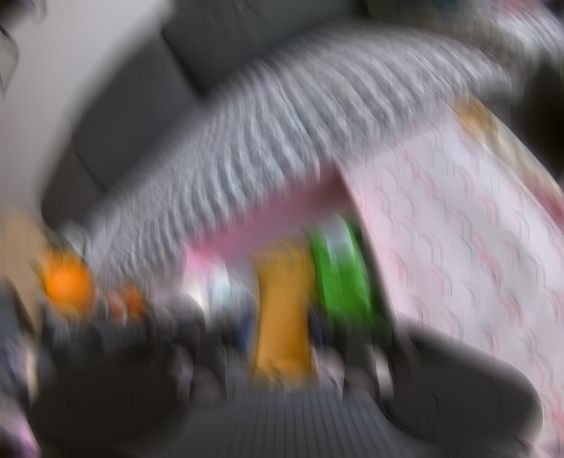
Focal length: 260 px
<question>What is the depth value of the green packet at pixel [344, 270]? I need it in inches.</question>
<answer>8.1 inches</answer>
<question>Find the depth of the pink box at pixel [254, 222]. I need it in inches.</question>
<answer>13.4 inches</answer>
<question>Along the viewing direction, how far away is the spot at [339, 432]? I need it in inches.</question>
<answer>1.6 inches</answer>
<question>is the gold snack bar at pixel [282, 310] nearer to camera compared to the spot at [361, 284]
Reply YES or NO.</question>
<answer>YES</answer>
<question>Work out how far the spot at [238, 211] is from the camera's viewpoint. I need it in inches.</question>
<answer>14.3 inches</answer>
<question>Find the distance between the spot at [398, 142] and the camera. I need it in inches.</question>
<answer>11.3 inches</answer>
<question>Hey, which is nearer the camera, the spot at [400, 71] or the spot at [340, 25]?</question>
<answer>The spot at [400, 71]</answer>
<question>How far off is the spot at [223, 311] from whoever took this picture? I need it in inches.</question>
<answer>10.9 inches</answer>
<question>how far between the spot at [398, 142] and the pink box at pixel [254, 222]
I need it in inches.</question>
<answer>8.3 inches</answer>
